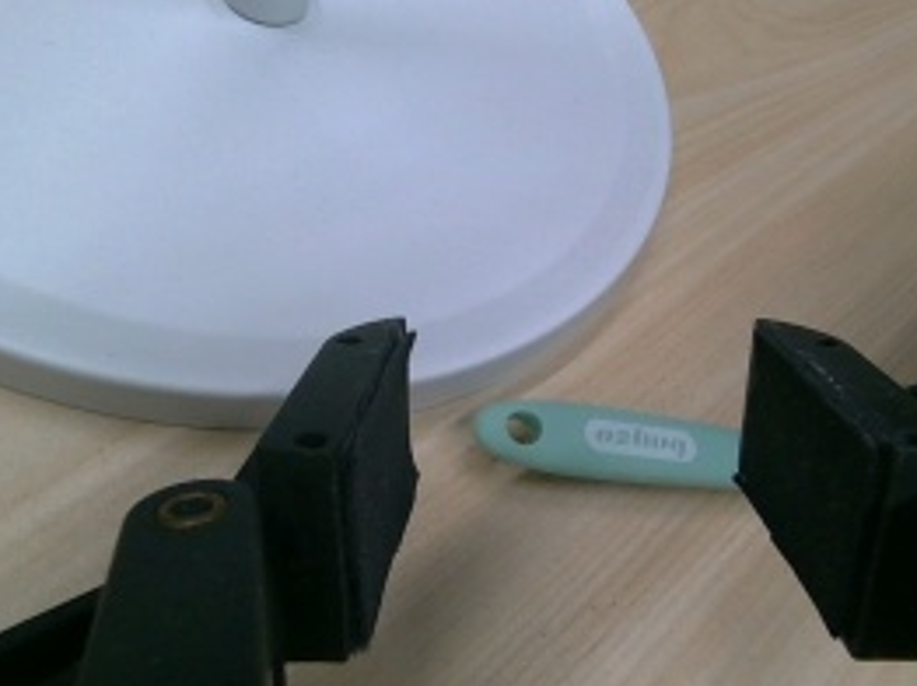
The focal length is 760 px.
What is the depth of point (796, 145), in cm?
24.0
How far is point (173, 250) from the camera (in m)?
0.137
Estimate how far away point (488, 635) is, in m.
0.133
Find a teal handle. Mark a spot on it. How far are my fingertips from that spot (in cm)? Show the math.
Where the fingertips would meet: at (599, 395), depth ~ 11.2 cm
Teal handle: at (575, 442), depth ~ 14.7 cm
Ahead = object depth - fingertip depth = 14.7 - 11.2 = 3.5 cm
Right of the fingertips ~ -0.1 cm
Down from the fingertips ~ 1.0 cm
Distance = sqrt(ahead**2 + right**2 + down**2) = sqrt(3.5**2 + (-0.1)**2 + 1.0**2) = 3.6 cm
